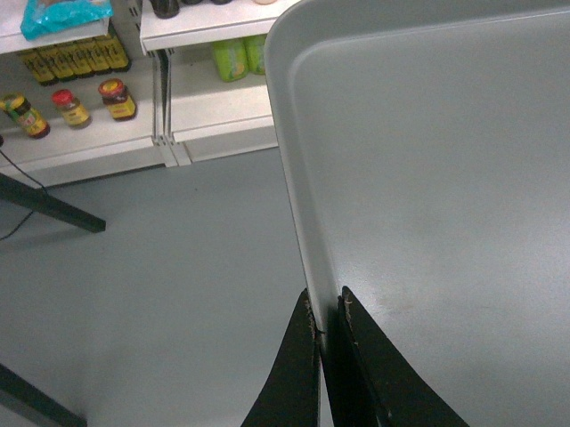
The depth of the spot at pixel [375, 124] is 0.13 m.
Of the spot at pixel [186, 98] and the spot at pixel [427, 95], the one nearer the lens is the spot at pixel [427, 95].
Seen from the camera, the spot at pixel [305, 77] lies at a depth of 0.14 m.
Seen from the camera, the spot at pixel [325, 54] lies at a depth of 0.14 m.
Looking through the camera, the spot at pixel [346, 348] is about 0.08 m away.
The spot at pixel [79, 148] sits 1.07 m from the camera.
